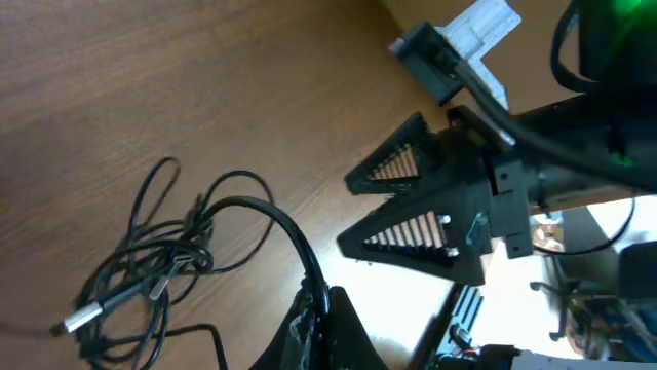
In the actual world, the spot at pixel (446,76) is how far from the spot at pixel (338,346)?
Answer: 15.1 centimetres
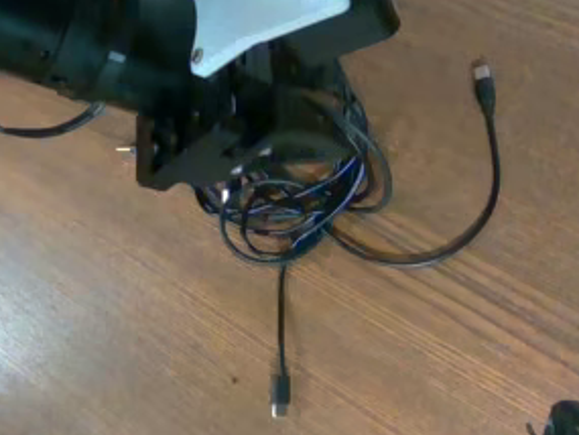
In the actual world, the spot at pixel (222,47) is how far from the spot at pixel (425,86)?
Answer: 20.0 centimetres
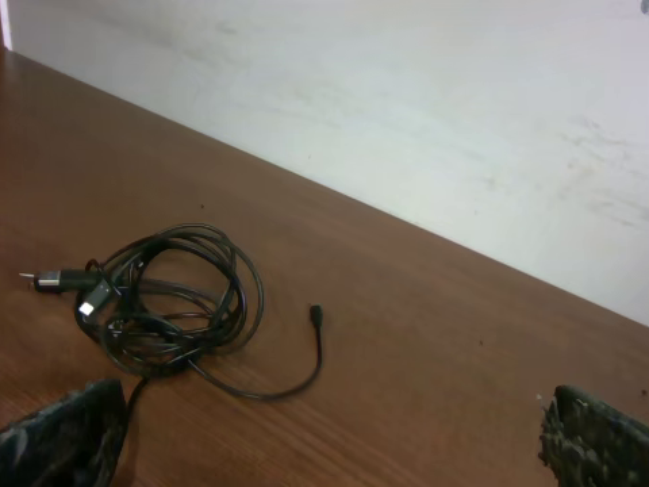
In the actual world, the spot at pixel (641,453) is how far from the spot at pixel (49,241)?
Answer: 45.5 centimetres
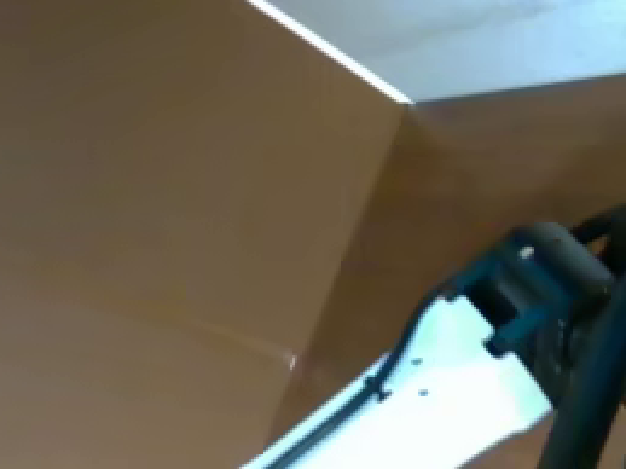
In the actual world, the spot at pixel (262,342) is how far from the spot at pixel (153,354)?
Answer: 14.5 centimetres
